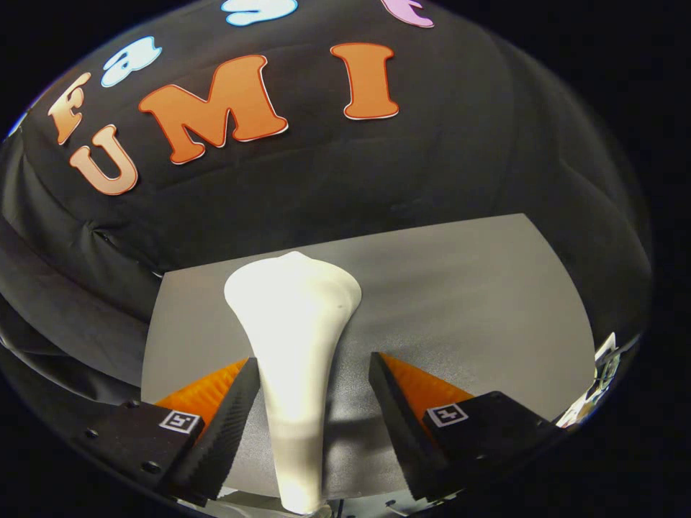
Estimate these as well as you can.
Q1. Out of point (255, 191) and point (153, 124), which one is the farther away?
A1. point (255, 191)

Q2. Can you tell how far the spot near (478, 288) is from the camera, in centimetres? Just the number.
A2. 18.9

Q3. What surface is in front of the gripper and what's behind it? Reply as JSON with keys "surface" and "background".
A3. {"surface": "flat grey surface", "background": "black fabric with colourful letters on it"}

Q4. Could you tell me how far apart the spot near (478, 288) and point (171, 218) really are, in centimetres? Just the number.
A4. 97.0

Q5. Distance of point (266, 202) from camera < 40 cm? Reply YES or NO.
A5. NO

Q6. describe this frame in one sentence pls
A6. A wide-angle view of a two-finger gripper with orange pads and square markers, its fingers either side of a long white object with a flared end on a grey surface, with colourful letters including "UMI" on black fabric behind.

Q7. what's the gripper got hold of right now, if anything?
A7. nothing gripped, jaws look open

